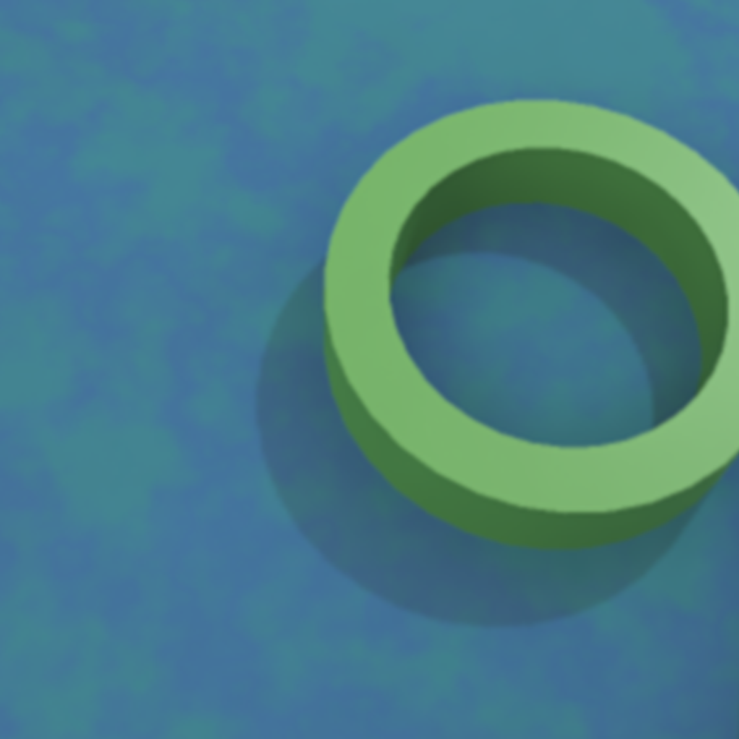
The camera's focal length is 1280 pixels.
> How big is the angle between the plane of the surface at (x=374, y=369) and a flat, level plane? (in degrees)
0
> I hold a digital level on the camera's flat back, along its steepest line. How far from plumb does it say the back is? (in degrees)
64
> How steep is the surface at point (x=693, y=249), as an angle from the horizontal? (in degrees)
90
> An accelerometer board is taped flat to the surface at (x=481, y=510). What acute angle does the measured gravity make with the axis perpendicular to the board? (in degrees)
90
